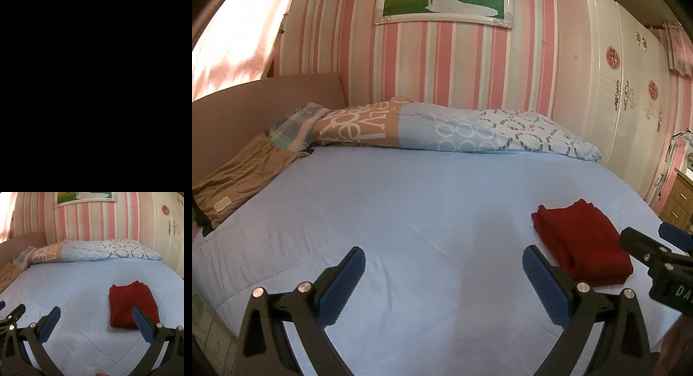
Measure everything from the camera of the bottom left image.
what depth is the blue bedsheet located at (x=70, y=282) at
60.2 cm
Find the real distance, not the image one, between point (x=137, y=296) and the blue bedsheet located at (x=70, y=282).
44.1 cm
How far is point (x=105, y=272) from me, looking through this camera?
69.9 cm
What distance is point (x=80, y=293) from the camera at?
50.0 cm
Check whether the distance from the camera to point (x=41, y=263) exceeds 50 cm.
Yes
need distance point (x=100, y=267) to point (x=41, y=263)
86.8 cm
Check whether point (x=45, y=345) lies at a greater depth than point (x=137, y=296).
No
please estimate depth for point (x=100, y=267)
79.6 cm
